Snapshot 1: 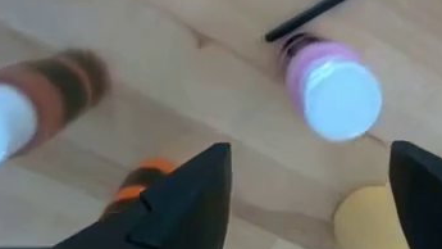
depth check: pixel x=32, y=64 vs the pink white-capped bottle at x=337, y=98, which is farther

Pixel x=32, y=64.

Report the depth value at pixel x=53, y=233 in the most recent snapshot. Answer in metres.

0.270 m.

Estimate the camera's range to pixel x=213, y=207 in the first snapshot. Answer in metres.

0.086 m.

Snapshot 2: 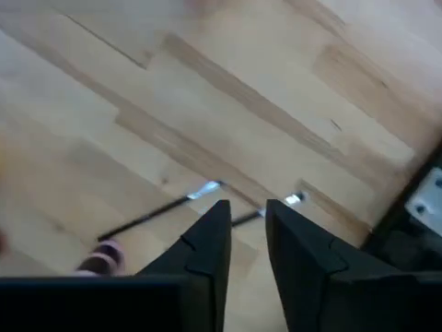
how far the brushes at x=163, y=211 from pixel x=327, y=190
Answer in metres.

0.167 m.

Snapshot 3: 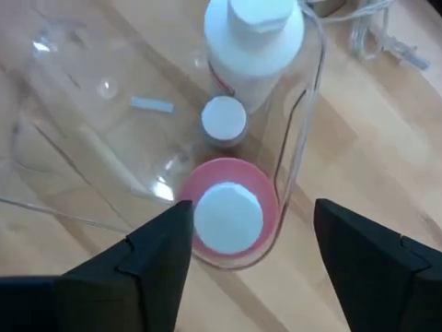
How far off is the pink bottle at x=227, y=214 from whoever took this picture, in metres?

0.115 m.

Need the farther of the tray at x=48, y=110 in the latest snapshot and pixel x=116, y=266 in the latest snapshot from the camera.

The tray at x=48, y=110 in the latest snapshot.

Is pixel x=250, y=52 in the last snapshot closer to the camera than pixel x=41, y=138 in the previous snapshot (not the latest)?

Yep.

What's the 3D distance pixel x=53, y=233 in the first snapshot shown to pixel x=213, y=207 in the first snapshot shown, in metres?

0.213 m.

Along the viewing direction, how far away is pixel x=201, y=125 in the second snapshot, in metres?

0.292 m.

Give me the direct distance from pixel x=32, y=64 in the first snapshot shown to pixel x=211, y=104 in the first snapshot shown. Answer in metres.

0.091 m.

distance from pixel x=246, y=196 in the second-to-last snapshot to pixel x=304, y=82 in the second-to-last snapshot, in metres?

0.125 m.

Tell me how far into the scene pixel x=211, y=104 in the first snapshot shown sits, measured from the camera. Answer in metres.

0.240 m.

